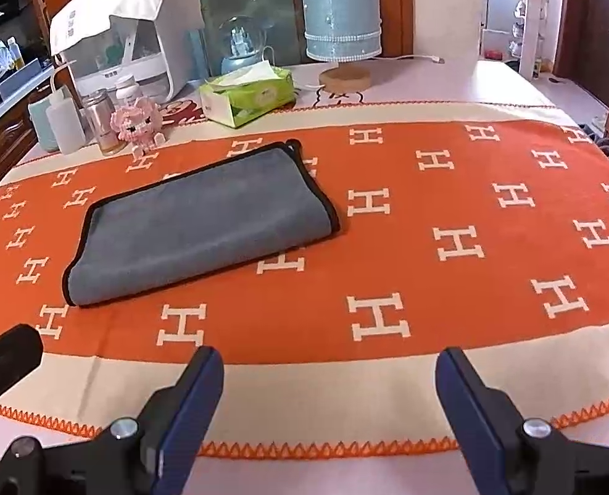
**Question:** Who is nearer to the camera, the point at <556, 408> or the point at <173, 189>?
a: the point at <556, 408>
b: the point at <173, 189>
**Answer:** a

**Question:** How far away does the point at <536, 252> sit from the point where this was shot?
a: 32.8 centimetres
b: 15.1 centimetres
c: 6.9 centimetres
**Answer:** a

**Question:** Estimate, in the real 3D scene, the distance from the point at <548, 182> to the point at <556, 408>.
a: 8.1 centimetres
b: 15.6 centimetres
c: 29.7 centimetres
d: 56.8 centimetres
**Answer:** c

